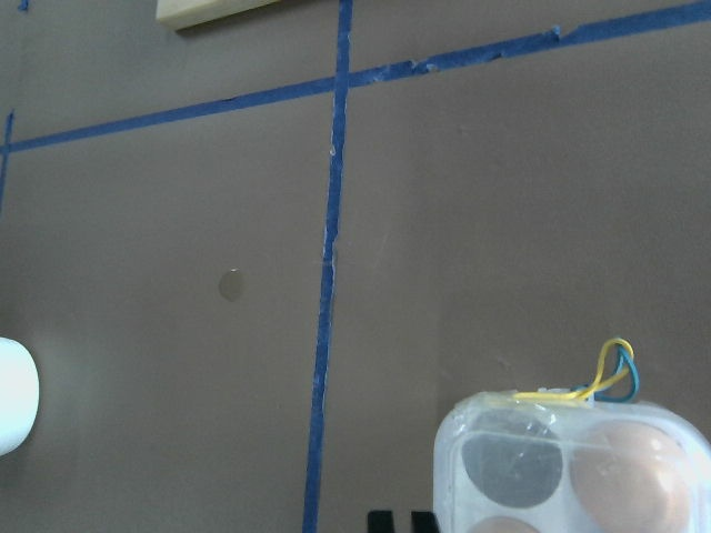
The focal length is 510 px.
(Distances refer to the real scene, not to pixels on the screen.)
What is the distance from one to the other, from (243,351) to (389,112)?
18.1 centimetres

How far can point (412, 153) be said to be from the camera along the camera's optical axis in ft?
0.982

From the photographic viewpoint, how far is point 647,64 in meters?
0.244

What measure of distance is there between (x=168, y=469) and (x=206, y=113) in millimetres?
260

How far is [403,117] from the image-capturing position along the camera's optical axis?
30.5 centimetres

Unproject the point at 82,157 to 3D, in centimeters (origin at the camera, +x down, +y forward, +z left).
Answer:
(-9.5, 45.4, 24.2)

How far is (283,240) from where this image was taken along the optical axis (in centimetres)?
33.8

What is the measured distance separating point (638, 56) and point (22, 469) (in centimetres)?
55.0

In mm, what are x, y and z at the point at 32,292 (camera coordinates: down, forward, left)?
(25, 470, 297)

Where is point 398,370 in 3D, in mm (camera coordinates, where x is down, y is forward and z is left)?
(59, 289, -23)

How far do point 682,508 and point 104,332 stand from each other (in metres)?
0.396

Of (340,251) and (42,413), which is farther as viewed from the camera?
(42,413)

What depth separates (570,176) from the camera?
256mm

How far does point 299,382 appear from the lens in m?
0.320

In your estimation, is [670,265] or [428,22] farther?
[428,22]

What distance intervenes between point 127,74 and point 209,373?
0.267 meters

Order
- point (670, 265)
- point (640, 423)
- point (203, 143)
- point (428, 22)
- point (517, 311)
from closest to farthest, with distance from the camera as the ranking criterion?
point (640, 423) < point (670, 265) < point (517, 311) < point (428, 22) < point (203, 143)

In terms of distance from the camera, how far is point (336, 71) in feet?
1.089

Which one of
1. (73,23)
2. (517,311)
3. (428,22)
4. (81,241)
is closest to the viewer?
(517,311)

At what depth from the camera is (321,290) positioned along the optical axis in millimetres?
319

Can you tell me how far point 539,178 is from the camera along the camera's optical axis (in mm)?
263

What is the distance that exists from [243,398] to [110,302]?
6.15 inches
